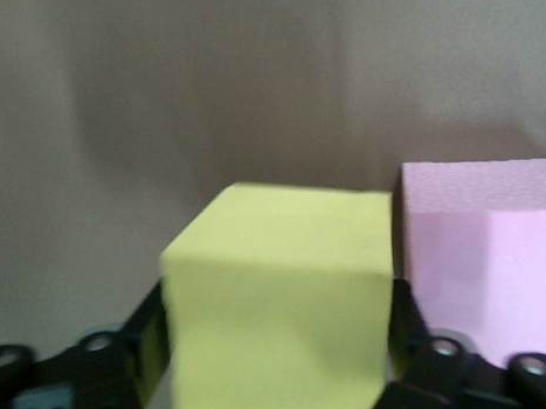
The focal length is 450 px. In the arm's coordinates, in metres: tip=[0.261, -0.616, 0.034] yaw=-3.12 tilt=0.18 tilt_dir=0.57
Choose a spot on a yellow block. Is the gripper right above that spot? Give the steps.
Yellow block: pixel (277, 279)
Where the gripper would land: (285, 310)
Gap right in the picture ≈ 0.008 m
Gap up in the picture ≈ 0.033 m
Picture right, in the arm's axes = (cos(yaw), sin(yaw)) = (cos(-3.12), sin(-3.12)) = (-1.000, -0.022)
Picture up, in the arm's axes = (-sin(yaw), cos(yaw)) = (0.022, -1.000)
Move = gap right * picture right + gap up * picture up = 0.008 * (-1.000, -0.022) + 0.033 * (0.022, -1.000) = (-0.007, -0.033) m
New position = tip + move = (0.261, -0.616) + (-0.007, -0.033) = (0.254, -0.649) m
Distance to move = sqrt((-0.007)^2 + (-0.033)^2) = 0.034 m
Lined up (within 0.02 m)? 0.034 >= 0.02, so no
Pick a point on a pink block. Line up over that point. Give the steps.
Pink block: pixel (513, 244)
Where the gripper would land: (285, 310)
Gap right in the picture ≈ 0.074 m
Gap up in the picture ≈ 0.034 m
Picture right, in the arm's axes = (cos(yaw), sin(yaw)) = (cos(-3.12), sin(-3.12)) = (-1.000, -0.022)
Picture up, in the arm's axes = (-sin(yaw), cos(yaw)) = (0.022, -1.000)
Move = gap right * picture right + gap up * picture up = 0.074 * (-1.000, -0.022) + 0.034 * (0.022, -1.000) = (-0.073, -0.036) m
New position = tip + move = (0.261, -0.616) + (-0.073, -0.036) = (0.188, -0.652) m
Distance to move = sqrt((-0.073)^2 + (-0.036)^2) = 0.081 m
Already lined up (within 0.02 m)? 0.081 >= 0.02, so no
